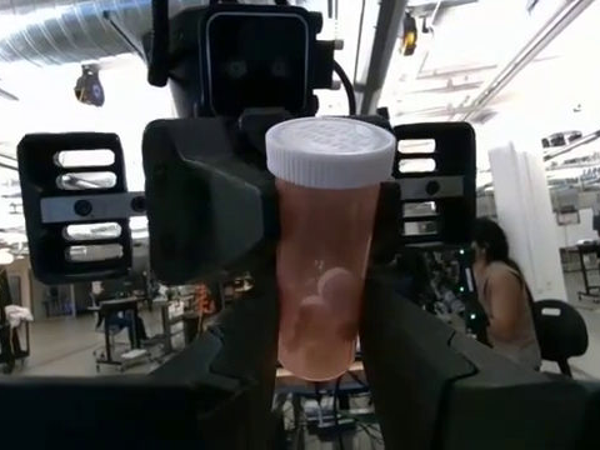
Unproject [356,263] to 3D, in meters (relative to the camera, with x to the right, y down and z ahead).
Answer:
(0.013, 0.009, 0.095)

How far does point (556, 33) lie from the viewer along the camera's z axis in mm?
3104

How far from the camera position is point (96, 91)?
3527mm

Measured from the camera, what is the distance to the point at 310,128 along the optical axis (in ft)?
0.306

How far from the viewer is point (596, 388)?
3.7cm

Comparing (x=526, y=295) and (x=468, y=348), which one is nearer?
(x=468, y=348)

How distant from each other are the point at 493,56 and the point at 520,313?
9.572ft

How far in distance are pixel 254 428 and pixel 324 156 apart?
5.0 centimetres

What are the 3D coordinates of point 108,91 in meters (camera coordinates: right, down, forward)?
(-1.799, -1.247, 3.731)

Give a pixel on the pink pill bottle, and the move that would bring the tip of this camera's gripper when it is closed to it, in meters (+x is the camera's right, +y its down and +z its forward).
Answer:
(315, 244), offset (-0.003, -0.016, -0.018)

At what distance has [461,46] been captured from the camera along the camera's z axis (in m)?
3.606

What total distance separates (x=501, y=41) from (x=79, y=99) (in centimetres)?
372.9

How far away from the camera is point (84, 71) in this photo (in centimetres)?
335.0

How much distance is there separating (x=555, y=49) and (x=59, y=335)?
6.619 m

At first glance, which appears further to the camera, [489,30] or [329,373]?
[489,30]

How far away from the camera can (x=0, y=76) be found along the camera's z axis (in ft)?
8.745

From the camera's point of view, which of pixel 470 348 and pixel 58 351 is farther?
pixel 58 351

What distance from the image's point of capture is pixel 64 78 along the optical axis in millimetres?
3296
